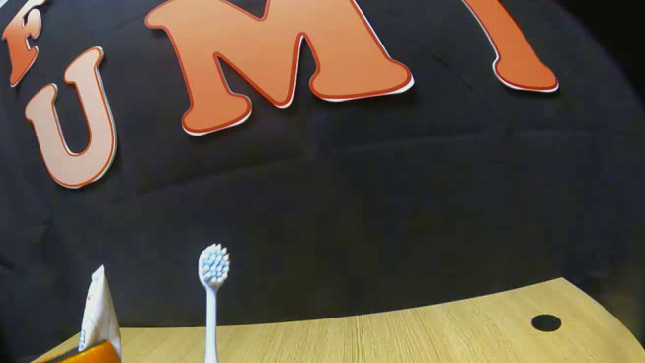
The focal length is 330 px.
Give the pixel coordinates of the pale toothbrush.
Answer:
(212,330)

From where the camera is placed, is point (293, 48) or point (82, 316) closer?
point (293, 48)

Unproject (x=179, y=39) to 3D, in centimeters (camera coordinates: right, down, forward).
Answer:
(-19.6, -27.8, 43.4)

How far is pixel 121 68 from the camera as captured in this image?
44.8cm

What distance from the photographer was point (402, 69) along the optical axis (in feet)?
1.375

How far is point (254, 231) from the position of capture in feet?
1.565

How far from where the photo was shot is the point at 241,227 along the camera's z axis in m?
0.478

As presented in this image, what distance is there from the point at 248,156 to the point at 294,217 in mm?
122

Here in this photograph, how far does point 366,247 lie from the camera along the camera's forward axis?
0.470m

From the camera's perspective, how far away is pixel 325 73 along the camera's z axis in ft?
1.409

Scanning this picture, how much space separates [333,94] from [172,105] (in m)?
0.246

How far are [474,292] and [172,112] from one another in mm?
584

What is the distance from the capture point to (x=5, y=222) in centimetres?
45.1

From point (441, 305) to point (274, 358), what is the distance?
285 millimetres

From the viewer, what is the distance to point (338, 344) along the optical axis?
1.273 feet

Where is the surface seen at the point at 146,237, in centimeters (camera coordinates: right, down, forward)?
(-31.0, 10.6, 48.9)
